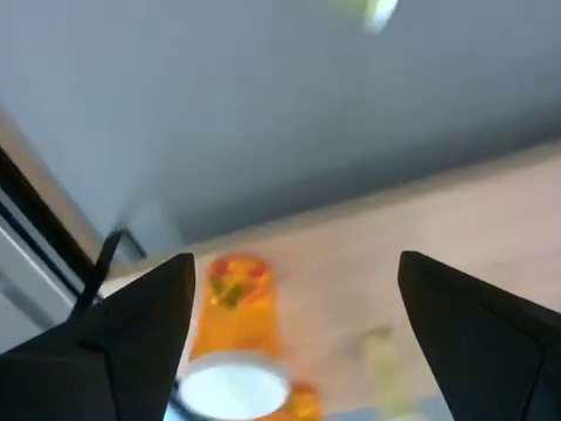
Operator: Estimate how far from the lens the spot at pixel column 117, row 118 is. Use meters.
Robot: ~0.203 meters
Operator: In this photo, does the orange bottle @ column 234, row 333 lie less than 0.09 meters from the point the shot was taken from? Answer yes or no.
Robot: No
